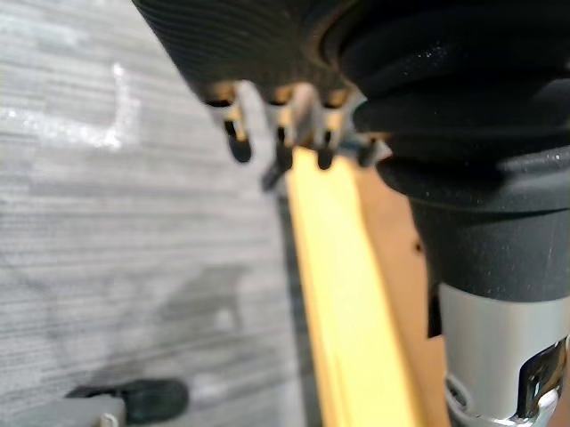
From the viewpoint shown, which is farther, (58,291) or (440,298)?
(58,291)

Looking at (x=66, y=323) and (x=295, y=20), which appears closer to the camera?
(x=295, y=20)

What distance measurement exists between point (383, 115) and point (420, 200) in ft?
0.07

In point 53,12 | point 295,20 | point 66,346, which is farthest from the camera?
point 53,12

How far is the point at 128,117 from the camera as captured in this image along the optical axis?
62.3 centimetres

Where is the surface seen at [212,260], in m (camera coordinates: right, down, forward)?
(-0.178, 0.084, 0.591)

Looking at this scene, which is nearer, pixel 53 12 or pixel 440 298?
pixel 440 298

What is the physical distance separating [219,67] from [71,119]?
67.6 cm

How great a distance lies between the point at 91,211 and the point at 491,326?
0.63 metres

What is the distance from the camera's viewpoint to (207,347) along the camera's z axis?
52.8cm

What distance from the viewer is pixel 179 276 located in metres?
0.55

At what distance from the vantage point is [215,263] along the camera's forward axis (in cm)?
59.2

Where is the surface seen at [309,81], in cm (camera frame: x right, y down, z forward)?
(0.5, -4.7, 9.0)

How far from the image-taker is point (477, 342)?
0.216 ft

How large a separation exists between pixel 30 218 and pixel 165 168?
25.2 cm

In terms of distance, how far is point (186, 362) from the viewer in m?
0.50

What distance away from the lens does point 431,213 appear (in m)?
0.06

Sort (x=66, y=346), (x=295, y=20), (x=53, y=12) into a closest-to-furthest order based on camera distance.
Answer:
(x=295, y=20)
(x=66, y=346)
(x=53, y=12)

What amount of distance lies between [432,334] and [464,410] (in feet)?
0.08

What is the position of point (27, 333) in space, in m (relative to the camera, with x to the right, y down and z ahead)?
(-0.420, 0.175, 0.418)

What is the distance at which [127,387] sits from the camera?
453 millimetres

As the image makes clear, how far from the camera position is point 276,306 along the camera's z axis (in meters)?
0.62

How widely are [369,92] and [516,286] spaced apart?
0.05m
